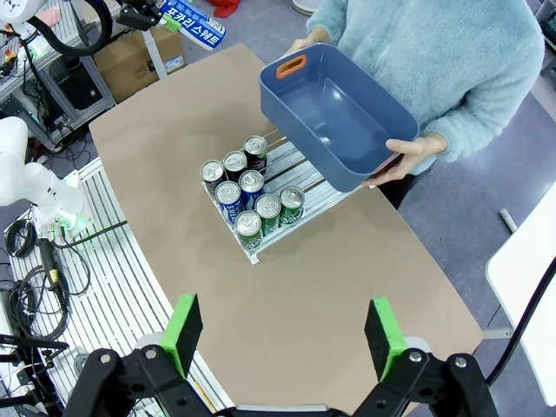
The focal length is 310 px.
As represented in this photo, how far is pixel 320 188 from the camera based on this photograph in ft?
2.576

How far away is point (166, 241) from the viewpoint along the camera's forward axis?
0.737m

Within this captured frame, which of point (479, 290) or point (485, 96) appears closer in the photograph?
point (485, 96)

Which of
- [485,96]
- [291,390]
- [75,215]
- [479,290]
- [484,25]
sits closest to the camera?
[484,25]

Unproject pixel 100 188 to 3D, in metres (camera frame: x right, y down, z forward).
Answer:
(-0.594, -0.095, 0.936)

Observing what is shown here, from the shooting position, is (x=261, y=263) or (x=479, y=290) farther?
(x=479, y=290)

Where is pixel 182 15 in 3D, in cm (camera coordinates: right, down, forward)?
(-15.2, -32.3, 41.3)

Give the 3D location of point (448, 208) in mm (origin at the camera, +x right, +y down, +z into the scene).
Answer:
(1068, -46, 1745)

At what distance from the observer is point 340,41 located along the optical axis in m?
0.674

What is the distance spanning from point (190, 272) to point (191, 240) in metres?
0.079

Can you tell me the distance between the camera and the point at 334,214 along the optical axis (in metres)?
0.762

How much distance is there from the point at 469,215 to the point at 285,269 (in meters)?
1.585

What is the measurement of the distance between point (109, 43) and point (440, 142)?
211.9cm

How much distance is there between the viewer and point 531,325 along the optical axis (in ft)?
2.167

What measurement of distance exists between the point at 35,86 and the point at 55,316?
6.096 ft

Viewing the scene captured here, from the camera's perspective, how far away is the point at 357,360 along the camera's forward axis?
64.4 cm

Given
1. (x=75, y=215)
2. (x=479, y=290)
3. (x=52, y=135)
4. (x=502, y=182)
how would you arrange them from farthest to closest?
(x=502, y=182), (x=52, y=135), (x=479, y=290), (x=75, y=215)

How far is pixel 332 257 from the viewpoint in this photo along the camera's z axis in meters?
0.726

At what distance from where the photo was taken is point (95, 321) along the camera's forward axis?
788 mm

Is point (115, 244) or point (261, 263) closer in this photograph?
point (261, 263)

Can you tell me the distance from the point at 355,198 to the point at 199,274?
42.8 centimetres

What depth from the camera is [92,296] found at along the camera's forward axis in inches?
31.93

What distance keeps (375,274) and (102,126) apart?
0.907 meters
